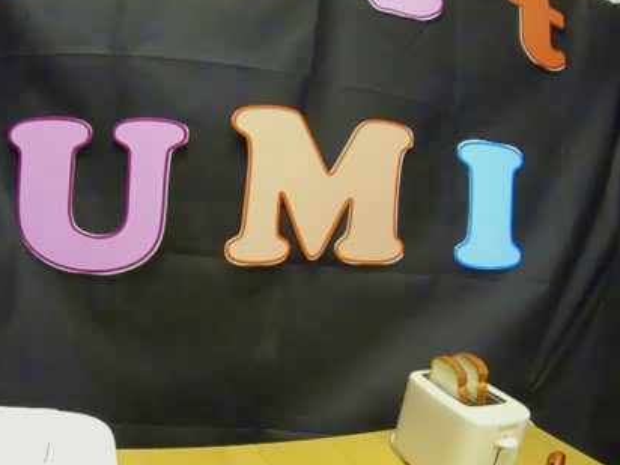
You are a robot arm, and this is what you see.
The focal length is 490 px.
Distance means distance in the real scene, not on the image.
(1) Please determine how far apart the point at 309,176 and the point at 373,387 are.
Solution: about 0.461 m
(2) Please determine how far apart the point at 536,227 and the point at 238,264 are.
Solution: about 0.594 m
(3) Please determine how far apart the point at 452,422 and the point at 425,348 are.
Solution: about 0.305 m
